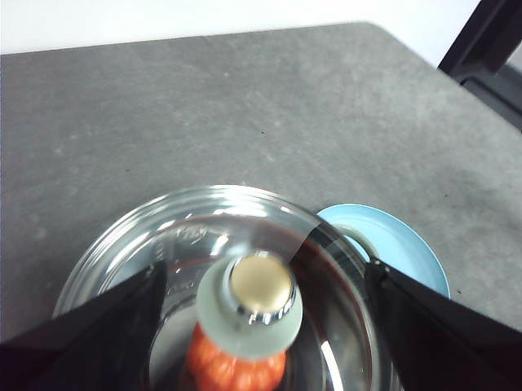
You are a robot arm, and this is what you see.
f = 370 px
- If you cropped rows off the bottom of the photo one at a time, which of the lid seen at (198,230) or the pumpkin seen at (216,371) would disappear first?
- the pumpkin
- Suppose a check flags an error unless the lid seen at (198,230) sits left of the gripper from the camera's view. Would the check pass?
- yes
